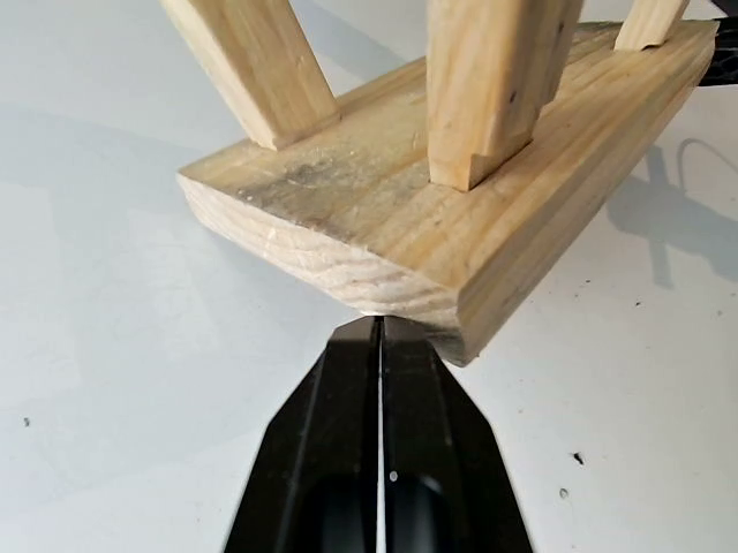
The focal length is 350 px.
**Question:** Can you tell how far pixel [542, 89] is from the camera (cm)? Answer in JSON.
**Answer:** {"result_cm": 9.3}

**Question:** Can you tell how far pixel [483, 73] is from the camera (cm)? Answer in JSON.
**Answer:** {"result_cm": 7.7}

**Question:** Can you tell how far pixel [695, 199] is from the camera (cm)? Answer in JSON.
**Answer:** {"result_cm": 26.2}

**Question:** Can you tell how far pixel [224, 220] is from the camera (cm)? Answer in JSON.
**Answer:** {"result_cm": 13.6}

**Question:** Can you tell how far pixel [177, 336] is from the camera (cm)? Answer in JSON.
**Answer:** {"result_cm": 14.0}

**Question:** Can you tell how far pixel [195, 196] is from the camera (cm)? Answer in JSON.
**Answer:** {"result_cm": 14.4}

